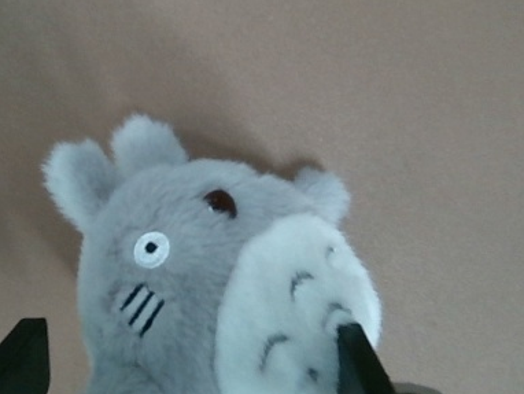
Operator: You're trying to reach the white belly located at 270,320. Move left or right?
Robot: That's right.
